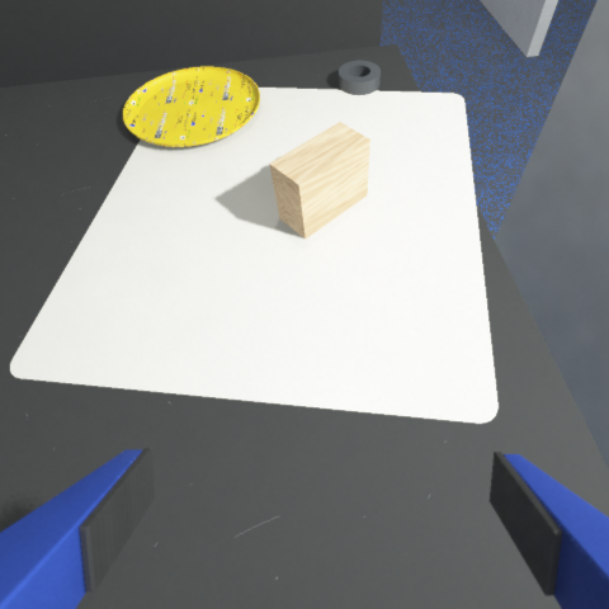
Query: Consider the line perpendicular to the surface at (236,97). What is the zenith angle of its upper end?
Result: 0 degrees
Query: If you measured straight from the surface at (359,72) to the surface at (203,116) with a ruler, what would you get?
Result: 9.4 inches
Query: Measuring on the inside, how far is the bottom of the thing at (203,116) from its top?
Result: 0.4 inches
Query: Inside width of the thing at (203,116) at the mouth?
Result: 7.4 inches
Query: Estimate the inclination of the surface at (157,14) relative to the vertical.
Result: 0 degrees
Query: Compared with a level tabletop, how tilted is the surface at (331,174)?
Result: 90 degrees
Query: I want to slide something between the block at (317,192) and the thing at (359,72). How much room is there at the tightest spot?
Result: 7.1 inches
